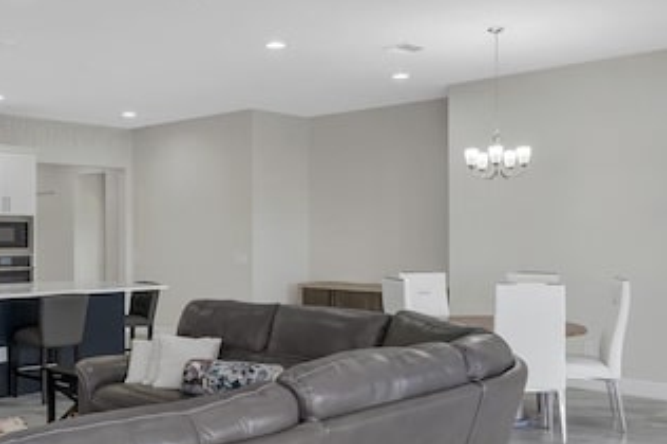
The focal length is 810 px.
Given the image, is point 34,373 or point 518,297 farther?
point 34,373

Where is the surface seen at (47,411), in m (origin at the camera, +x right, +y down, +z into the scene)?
(-2.10, 1.39, 5.74)

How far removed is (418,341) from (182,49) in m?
3.55

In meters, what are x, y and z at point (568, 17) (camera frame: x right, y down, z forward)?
(1.53, -1.34, 5.58)

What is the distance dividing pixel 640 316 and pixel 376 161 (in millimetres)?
3489

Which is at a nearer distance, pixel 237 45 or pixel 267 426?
pixel 267 426

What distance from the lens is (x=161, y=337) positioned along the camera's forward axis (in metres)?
4.75

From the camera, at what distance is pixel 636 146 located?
22.1ft

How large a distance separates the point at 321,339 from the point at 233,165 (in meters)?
5.08

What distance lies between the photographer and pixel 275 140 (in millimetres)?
9474

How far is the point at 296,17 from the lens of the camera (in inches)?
212

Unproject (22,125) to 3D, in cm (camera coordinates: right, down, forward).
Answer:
(-372, -115, 935)

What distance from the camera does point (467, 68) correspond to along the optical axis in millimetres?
7167

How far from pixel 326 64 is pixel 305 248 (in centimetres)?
336

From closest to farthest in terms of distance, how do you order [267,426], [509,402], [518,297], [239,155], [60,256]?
[267,426] → [509,402] → [518,297] → [239,155] → [60,256]

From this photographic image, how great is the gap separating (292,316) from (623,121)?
3.53 metres

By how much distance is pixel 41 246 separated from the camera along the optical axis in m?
11.7

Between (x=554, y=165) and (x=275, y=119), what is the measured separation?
3.52m

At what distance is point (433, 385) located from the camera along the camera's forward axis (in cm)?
242

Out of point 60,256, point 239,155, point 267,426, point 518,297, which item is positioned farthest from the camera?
point 60,256

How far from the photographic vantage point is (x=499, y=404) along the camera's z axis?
267 cm

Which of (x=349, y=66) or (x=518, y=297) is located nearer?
(x=518, y=297)

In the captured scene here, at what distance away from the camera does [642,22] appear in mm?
5735
